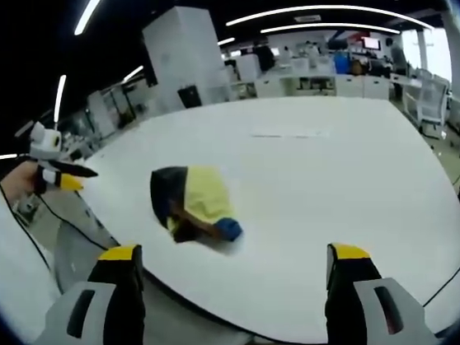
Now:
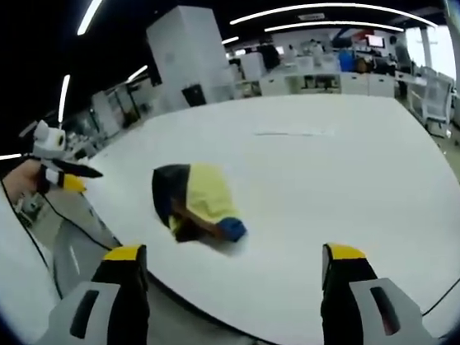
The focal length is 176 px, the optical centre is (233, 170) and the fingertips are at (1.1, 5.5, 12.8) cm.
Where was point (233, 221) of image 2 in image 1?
[229, 221]
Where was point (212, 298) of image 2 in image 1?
[210, 296]
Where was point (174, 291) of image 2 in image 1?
[173, 290]
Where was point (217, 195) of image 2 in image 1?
[214, 196]
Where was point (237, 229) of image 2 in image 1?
[233, 229]
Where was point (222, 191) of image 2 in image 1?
[220, 192]
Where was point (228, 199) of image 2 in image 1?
[225, 200]
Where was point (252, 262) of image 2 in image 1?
[250, 262]
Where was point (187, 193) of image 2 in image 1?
[185, 195]
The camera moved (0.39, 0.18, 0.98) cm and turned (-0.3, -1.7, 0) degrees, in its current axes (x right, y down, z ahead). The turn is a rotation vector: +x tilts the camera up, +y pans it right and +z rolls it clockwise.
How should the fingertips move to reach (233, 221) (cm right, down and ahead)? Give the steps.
Match in image 1: (229, 221)
Lens distortion: small
With the camera's turn undone = (229, 221) rotated by (0.3, 1.7, 0) degrees = (234, 220)
Disparity in x = 234 - 233 = 1 px, too small to triangulate
Estimated depth ≈ 30.2 cm
Right of the camera ≈ -0.1 cm
Down from the camera ≈ 9.1 cm
From the fingertips = (right, down, depth) - fingertips = (-0.1, 9.1, 30.2) - (1.1, 5.5, 12.8) = (-1.2, 3.6, 17.4) cm
Between the fingers? no
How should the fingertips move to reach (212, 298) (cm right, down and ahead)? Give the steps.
Match in image 1: (210, 296)
Lens distortion: too large to triangulate
Estimated depth ≈ 21.7 cm
Right of the camera ≈ -3.3 cm
Down from the camera ≈ 19.9 cm
From the fingertips = (right, down, depth) - fingertips = (-3.3, 19.9, 21.7) - (1.1, 5.5, 12.8) = (-4.4, 14.4, 8.9) cm
Between the fingers? no
